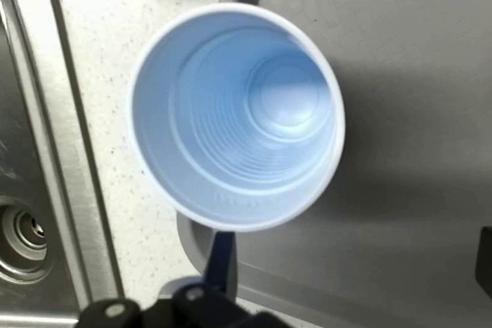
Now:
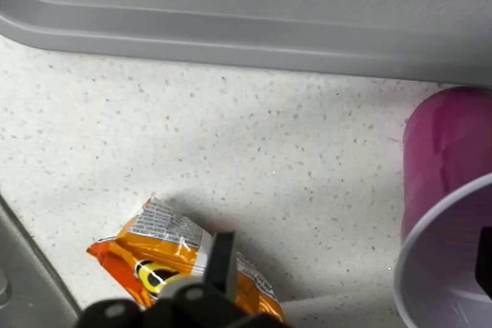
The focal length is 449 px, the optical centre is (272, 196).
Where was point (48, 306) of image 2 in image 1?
out of view
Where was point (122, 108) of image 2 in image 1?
out of view
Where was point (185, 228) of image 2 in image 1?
out of view
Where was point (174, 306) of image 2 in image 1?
on the gripper
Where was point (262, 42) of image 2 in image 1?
out of view
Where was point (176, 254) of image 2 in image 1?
out of view
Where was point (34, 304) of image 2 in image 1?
out of view
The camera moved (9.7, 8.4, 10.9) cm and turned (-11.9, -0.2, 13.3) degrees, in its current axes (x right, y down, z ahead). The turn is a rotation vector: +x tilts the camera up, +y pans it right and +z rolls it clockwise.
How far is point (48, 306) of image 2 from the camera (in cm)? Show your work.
Same point in image 1: out of view, so can't triangulate
Depth ≈ 35.9 cm
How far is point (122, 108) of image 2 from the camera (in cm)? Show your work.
Same point in image 1: out of view, so can't triangulate
Depth ≈ 26.3 cm
